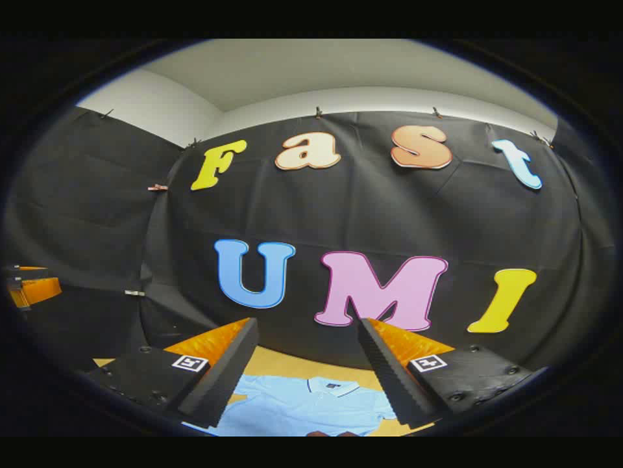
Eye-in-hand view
the spot at pixel (272, 212) camera depth (cm) ... 61.7
the spot at pixel (159, 296) depth (from camera) (cm) ... 62.9
straight-line distance the spot at pixel (202, 247) to the spot at pixel (185, 186) (cm) ... 32.6
the spot at pixel (359, 274) depth value (cm) ... 52.2
the spot at pixel (254, 237) → the spot at pixel (272, 212) length (cm) ... 11.1
camera range to the spot at pixel (413, 268) (cm) ... 47.4
straight-line distance the spot at pixel (413, 268) to the spot at pixel (159, 296) (cm) ... 100.1
